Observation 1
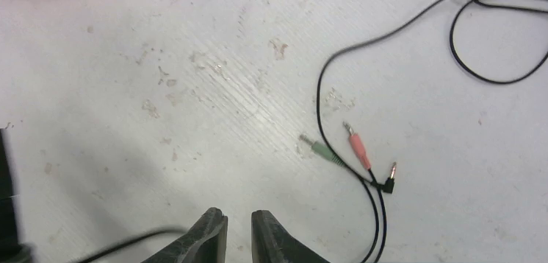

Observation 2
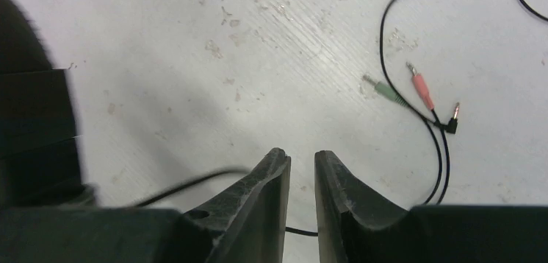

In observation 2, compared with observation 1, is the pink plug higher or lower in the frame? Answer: higher
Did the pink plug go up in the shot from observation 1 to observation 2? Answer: yes
